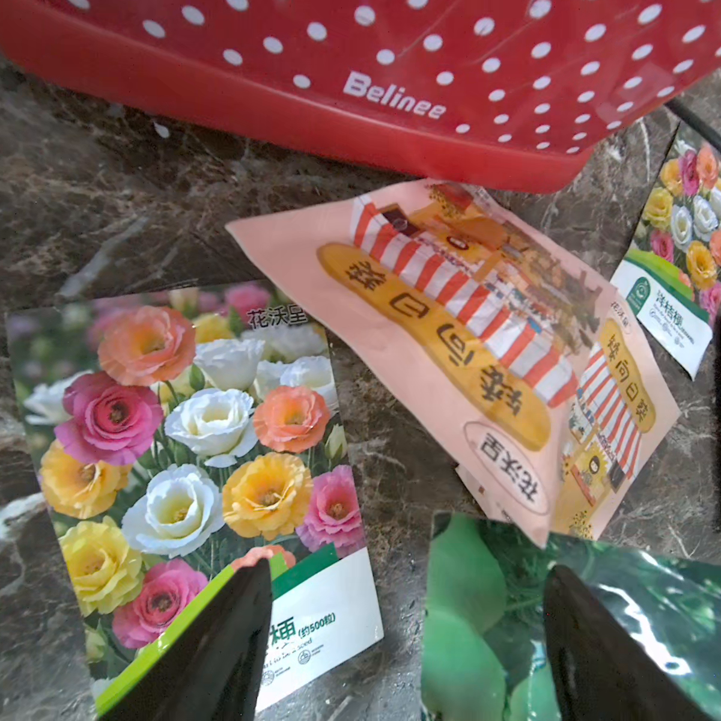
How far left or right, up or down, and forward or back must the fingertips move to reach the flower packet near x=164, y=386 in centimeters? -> Head 9.9 cm to the left, 0.3 cm up and 8.4 cm forward.
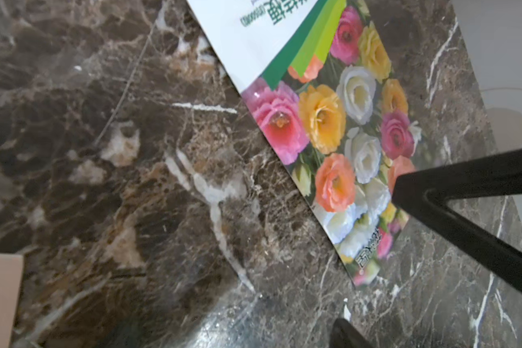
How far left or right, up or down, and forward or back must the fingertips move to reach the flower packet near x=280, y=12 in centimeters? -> Head 2.6 cm to the right, 9.6 cm up and 10.2 cm forward.
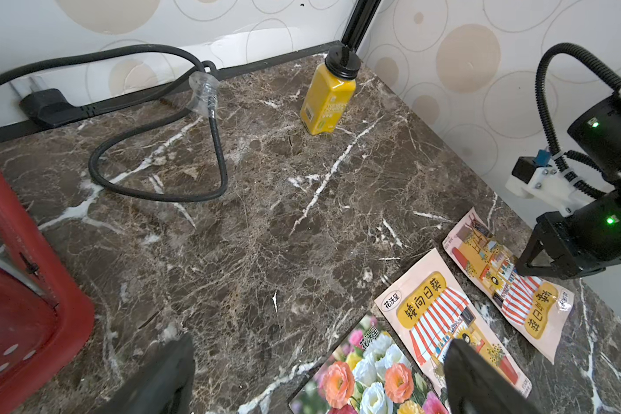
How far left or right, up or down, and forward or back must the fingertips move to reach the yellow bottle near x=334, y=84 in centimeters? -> Head 2.3 cm to the right, 3.3 cm up and 30.5 cm forward.
